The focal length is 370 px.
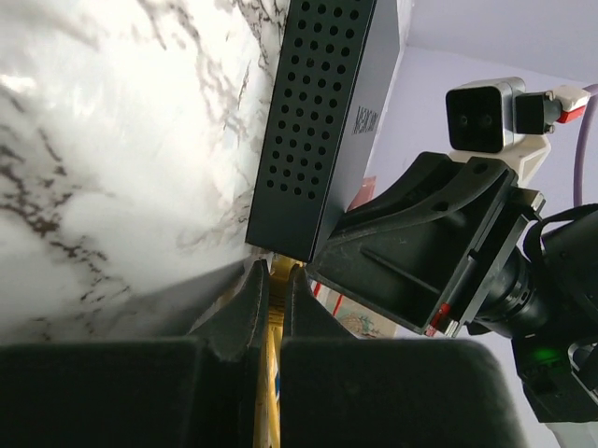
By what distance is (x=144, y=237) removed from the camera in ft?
0.240

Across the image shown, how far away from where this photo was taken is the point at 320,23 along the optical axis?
10.8 cm

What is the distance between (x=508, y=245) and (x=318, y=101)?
142 mm

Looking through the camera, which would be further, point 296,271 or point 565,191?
point 565,191

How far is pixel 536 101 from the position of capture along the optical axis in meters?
0.208

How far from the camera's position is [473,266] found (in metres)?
0.198

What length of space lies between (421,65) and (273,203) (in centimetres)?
79.6

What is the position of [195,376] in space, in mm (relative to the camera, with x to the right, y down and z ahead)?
(-11, 15, 38)

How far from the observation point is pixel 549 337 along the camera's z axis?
25.6 centimetres

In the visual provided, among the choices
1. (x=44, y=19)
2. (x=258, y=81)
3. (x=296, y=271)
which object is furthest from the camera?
(x=296, y=271)

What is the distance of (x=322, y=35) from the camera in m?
0.108

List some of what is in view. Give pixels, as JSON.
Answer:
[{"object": "cable", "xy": [274, 307]}]

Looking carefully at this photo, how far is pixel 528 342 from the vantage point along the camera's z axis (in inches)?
10.43

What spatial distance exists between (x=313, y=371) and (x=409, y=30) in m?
0.848

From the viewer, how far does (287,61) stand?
112 millimetres

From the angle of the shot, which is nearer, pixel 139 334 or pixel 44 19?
pixel 44 19

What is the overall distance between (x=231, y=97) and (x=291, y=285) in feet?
0.194

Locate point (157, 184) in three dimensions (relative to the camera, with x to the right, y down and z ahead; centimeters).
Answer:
(-2.9, -0.9, 7.2)
